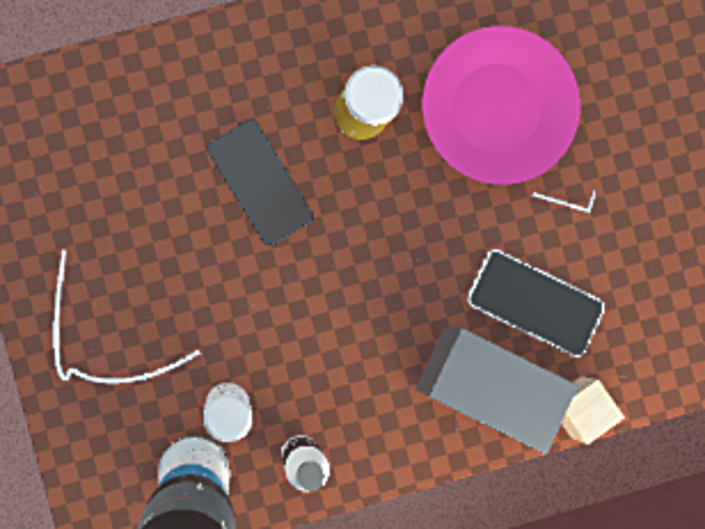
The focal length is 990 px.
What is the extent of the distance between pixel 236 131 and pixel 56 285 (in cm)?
29.0

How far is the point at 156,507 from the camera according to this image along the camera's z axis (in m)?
0.826

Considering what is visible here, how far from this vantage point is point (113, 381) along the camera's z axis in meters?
1.181

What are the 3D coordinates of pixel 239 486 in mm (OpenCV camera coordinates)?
(-139, 271, 1201)

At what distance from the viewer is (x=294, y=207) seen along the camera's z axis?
3.976 ft

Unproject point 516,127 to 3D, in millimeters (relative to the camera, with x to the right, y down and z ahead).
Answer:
(201, -170, 1254)

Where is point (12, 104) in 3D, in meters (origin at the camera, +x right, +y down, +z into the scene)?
(-0.415, -0.196, 1.180)

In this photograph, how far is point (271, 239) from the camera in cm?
120.7

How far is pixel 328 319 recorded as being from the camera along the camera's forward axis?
1.221 meters

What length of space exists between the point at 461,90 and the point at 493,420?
1.331ft

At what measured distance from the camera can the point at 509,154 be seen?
125.0 centimetres

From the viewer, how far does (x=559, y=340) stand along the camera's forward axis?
124.8cm

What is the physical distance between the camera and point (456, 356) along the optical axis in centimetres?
115.1

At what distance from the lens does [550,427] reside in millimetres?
1162

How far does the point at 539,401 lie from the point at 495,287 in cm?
15.6
